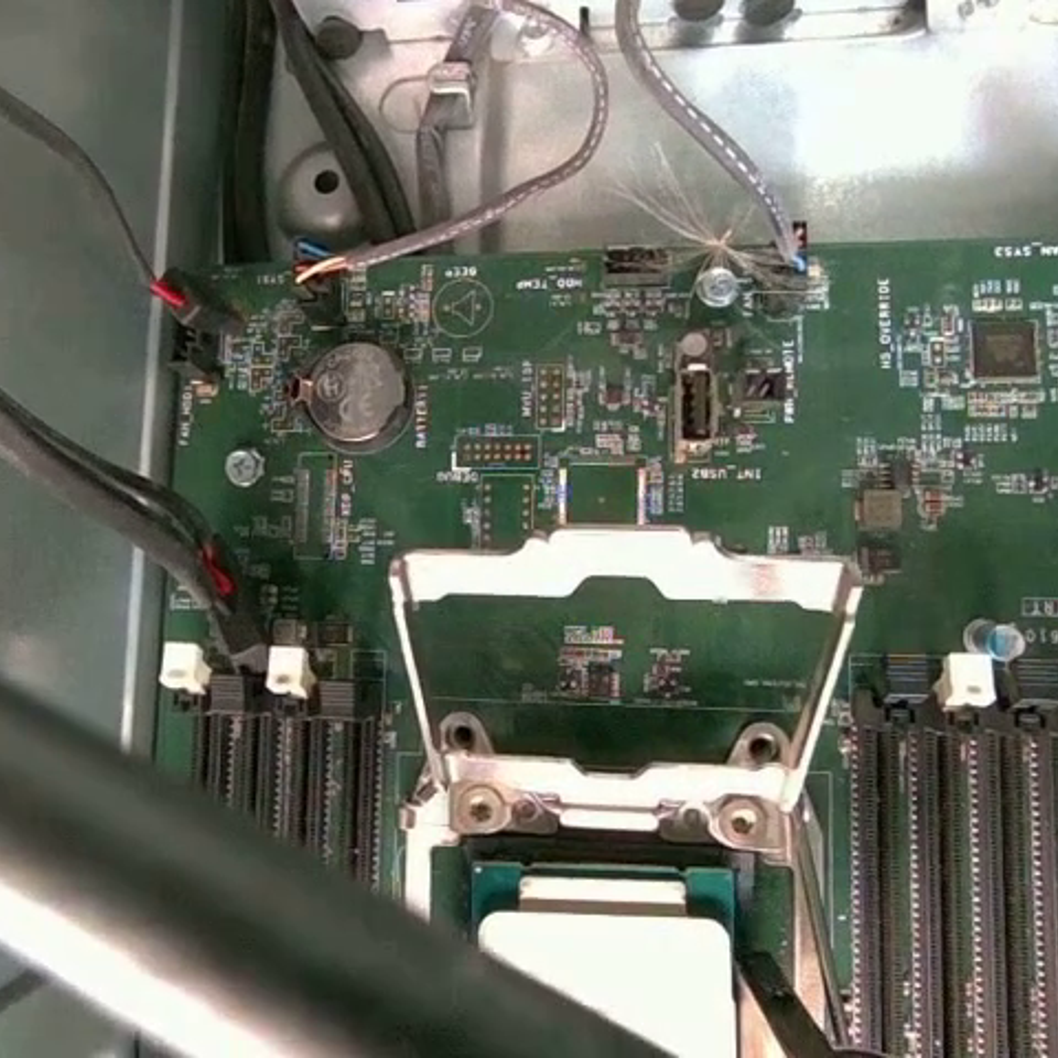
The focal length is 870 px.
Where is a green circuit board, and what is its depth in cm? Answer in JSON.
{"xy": [924, 413], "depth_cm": 16.1}
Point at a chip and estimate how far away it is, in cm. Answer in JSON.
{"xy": [1003, 342], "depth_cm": 16.0}
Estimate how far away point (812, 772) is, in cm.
15.7
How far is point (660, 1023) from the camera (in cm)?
14.2
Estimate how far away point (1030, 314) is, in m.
0.16
